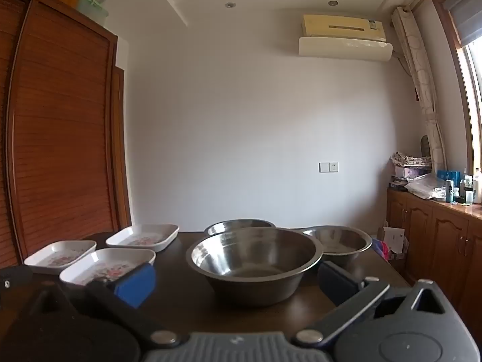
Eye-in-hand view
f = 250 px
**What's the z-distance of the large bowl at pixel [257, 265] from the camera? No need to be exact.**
36 cm.

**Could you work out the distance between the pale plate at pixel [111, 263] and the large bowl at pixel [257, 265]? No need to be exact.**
26 cm.

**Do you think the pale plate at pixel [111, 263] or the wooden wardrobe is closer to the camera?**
The pale plate.

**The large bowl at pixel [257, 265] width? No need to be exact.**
13 cm.

